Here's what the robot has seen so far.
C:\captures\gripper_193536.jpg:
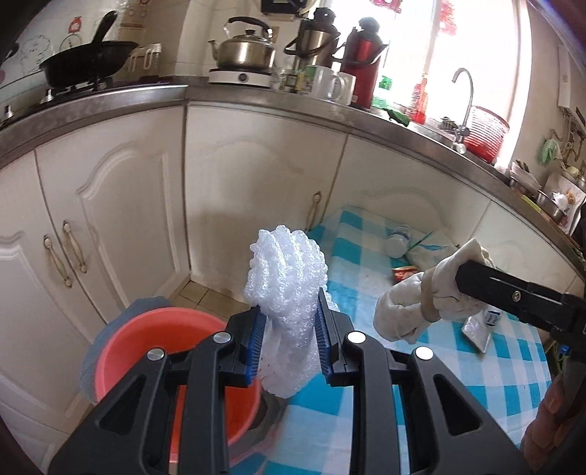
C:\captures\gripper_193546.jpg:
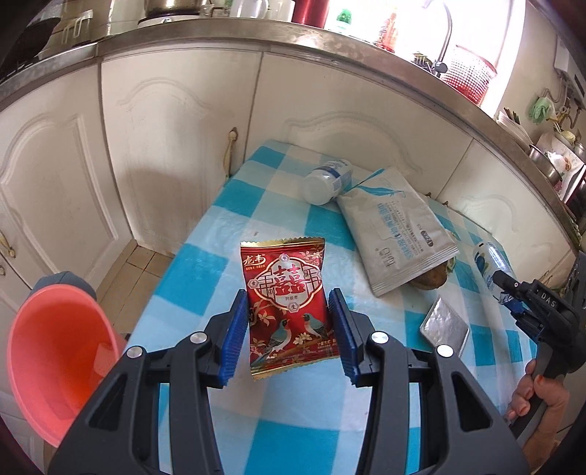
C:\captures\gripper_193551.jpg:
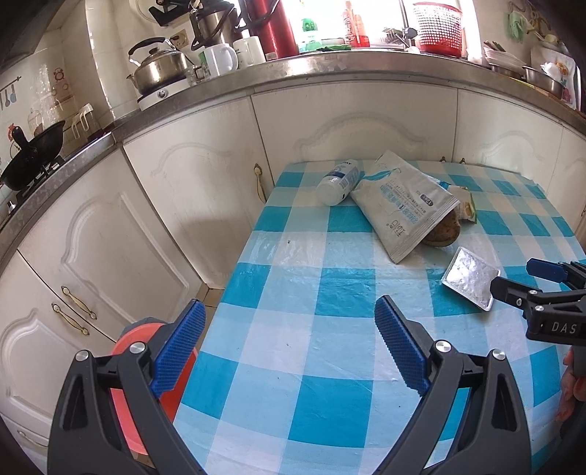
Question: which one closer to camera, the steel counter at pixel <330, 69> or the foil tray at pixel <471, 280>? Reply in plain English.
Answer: Of the steel counter at pixel <330, 69> and the foil tray at pixel <471, 280>, the camera is closer to the foil tray.

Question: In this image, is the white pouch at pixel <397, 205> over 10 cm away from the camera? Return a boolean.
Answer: True

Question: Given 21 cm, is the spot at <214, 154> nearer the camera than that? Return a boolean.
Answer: False

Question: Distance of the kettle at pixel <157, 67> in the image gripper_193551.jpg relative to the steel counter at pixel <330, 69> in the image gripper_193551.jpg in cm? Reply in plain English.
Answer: The distance of the steel counter at pixel <330, 69> in the image gripper_193551.jpg from the kettle at pixel <157, 67> in the image gripper_193551.jpg is about 61.9 cm.

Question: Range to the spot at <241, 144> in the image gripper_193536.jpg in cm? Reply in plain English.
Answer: The spot at <241, 144> in the image gripper_193536.jpg lies at roughly 50.2 cm from the camera.

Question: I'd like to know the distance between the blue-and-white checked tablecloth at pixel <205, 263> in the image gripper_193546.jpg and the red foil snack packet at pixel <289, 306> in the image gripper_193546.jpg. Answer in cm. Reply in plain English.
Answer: The actual distance between the blue-and-white checked tablecloth at pixel <205, 263> in the image gripper_193546.jpg and the red foil snack packet at pixel <289, 306> in the image gripper_193546.jpg is close to 9.5 cm.

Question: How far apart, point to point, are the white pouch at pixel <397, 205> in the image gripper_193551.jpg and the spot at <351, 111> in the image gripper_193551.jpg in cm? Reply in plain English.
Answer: Straight-line distance, the white pouch at pixel <397, 205> in the image gripper_193551.jpg to the spot at <351, 111> in the image gripper_193551.jpg: 22.9 cm.

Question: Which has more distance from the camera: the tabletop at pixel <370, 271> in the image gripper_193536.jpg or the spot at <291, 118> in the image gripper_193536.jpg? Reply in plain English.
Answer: Comparing the tabletop at pixel <370, 271> in the image gripper_193536.jpg and the spot at <291, 118> in the image gripper_193536.jpg, the more distant object is the spot at <291, 118> in the image gripper_193536.jpg.

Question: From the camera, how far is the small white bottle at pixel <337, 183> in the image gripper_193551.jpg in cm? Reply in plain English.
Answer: The estimated depth of the small white bottle at pixel <337, 183> in the image gripper_193551.jpg from the camera is 28.5 cm.

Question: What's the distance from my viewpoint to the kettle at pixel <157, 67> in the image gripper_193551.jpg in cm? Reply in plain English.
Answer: The kettle at pixel <157, 67> in the image gripper_193551.jpg sits 48.7 cm from the camera.

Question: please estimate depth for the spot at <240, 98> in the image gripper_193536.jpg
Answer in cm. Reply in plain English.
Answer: The range from the camera to the spot at <240, 98> in the image gripper_193536.jpg is 42.1 cm.

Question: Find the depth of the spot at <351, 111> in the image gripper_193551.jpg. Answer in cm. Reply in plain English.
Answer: From the lens, the spot at <351, 111> in the image gripper_193551.jpg is about 35.2 cm away.

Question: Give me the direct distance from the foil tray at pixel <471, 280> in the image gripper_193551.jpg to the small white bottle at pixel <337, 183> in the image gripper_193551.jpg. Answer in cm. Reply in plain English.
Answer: Between the foil tray at pixel <471, 280> in the image gripper_193551.jpg and the small white bottle at pixel <337, 183> in the image gripper_193551.jpg, the distance is 20.2 cm.

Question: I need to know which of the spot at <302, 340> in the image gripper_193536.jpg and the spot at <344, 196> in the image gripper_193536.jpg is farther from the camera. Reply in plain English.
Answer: Between the spot at <344, 196> in the image gripper_193536.jpg and the spot at <302, 340> in the image gripper_193536.jpg, the one that lies farther from the camera is the spot at <344, 196> in the image gripper_193536.jpg.

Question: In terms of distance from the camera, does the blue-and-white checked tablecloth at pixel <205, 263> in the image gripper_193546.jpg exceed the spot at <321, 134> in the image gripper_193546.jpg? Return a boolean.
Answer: False

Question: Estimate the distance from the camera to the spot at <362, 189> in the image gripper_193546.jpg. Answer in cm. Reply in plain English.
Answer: The z-distance from the camera to the spot at <362, 189> in the image gripper_193546.jpg is 25.0 cm.

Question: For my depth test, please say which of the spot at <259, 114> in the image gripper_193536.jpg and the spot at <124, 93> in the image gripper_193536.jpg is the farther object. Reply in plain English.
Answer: As for the spot at <259, 114> in the image gripper_193536.jpg and the spot at <124, 93> in the image gripper_193536.jpg, the farther away is the spot at <259, 114> in the image gripper_193536.jpg.

